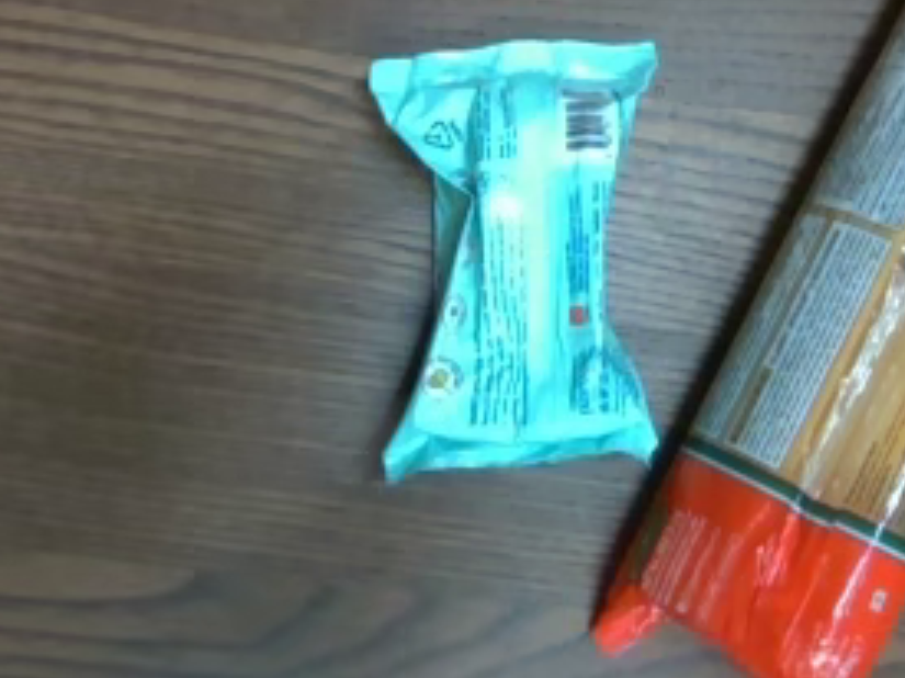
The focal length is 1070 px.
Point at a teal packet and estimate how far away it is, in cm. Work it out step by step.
Location: (515, 113)
Edge pixels: (512, 44), (530, 462)
Apparent size = sqrt((530 - 512)**2 + (462 - 44)**2) = 418 px
Actual size ~ 12.3 cm
Distance = focal length * actual size / apparent size = 1070 * 12.3 / 418 = 31.5 cm
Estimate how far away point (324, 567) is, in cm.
33.1
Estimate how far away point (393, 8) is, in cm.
33.0
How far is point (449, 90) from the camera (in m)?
0.310
